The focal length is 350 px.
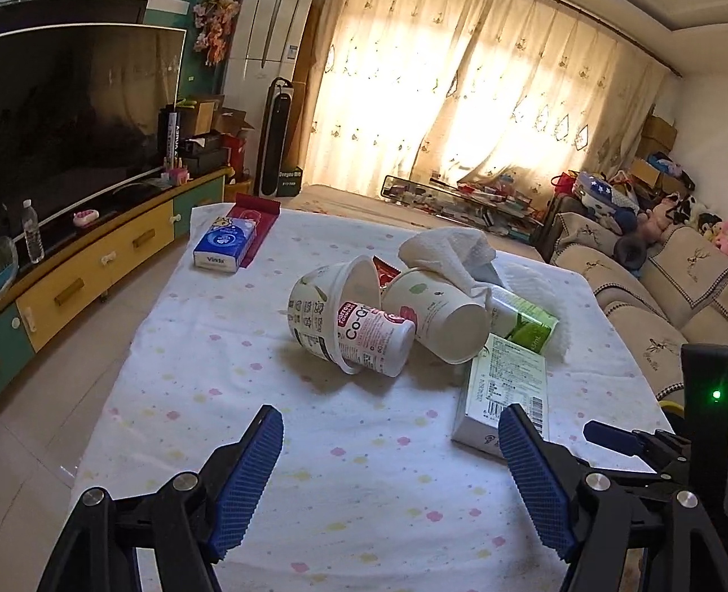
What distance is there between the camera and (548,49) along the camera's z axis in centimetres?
196.3

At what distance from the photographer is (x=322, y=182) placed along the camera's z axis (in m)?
2.896

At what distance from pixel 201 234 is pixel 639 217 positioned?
2663mm

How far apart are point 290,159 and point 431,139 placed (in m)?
1.156

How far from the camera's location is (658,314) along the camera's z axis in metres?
1.394

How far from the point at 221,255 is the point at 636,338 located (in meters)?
1.488

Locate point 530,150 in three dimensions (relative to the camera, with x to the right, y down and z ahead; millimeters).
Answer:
(1343, -1229, 2463)

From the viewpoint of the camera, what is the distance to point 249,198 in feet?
1.504

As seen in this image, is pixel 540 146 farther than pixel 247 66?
Yes

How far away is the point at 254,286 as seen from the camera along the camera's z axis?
14.04 inches

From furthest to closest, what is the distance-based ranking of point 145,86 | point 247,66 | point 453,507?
point 247,66 → point 145,86 → point 453,507

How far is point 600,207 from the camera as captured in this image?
6.439 ft

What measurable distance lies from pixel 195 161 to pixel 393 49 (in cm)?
175.2

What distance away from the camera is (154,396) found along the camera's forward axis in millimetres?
217

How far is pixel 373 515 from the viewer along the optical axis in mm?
182

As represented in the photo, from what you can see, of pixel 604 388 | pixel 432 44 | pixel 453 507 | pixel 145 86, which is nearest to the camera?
pixel 453 507

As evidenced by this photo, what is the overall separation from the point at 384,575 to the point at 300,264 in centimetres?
33.9

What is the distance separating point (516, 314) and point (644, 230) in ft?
7.856

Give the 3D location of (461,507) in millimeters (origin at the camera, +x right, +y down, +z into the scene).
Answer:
(64, 140, 193)

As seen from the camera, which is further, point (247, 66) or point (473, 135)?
point (473, 135)

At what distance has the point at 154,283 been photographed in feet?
4.801

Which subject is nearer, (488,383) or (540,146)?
(488,383)

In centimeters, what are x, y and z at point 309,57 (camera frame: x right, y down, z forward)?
(-47.0, -196.1, 233.8)
